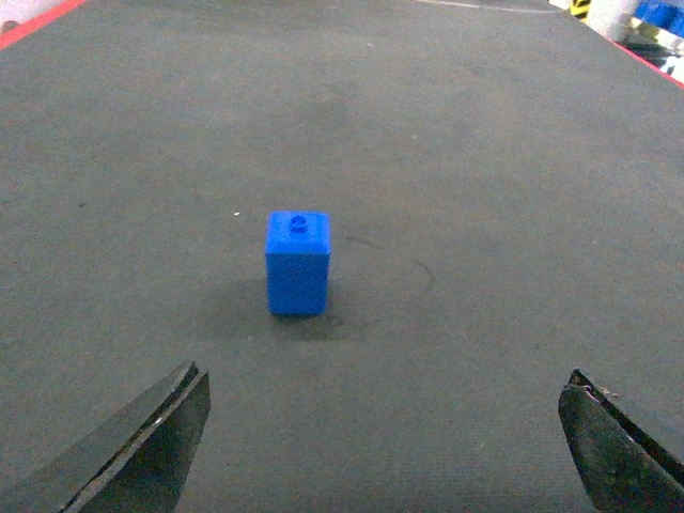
How big is the depth gap between the point at [390, 22] and the point at [402, 65], in inches? Reply in plain English.
The gap is 8.9 inches.
Depth-wise, the point at [279, 338] or the point at [319, 46]: which comes first? Reply in plain English.
The point at [279, 338] is nearer.
What's the distance to the point at [595, 188] from the camera position, in inches? Reply in plain English.
Roughly 21.1 inches.
More than 9 inches between the camera and the point at [338, 162]?
Yes
